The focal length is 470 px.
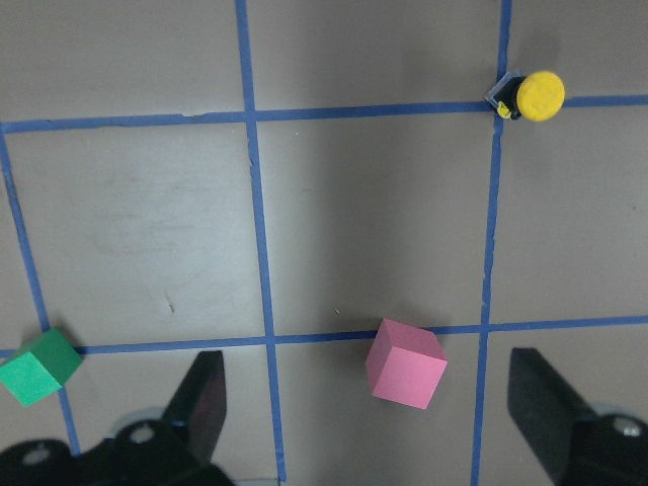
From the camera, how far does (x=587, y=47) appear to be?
0.456m

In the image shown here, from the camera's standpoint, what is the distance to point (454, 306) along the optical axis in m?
0.509

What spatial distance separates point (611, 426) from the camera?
0.095 m

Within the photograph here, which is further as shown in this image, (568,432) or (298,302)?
(298,302)

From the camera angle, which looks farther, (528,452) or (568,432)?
(528,452)

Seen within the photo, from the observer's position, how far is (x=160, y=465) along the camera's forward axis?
8.8 cm

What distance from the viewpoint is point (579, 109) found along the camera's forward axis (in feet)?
1.538

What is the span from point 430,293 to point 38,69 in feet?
1.457

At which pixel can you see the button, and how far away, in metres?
(536, 97), 0.389 metres

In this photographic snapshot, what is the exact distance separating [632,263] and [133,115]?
540mm

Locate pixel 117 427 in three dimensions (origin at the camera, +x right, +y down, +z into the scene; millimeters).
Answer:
(-239, 211, 532)

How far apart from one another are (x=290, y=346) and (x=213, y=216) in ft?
0.539

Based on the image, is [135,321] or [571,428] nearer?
[571,428]

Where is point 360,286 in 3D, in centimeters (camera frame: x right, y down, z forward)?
(3.5, 4.7, 50.0)

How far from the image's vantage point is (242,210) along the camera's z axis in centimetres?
47.6

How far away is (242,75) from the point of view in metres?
0.445

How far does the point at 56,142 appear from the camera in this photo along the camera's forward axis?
17.85 inches

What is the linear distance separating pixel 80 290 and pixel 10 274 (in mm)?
72
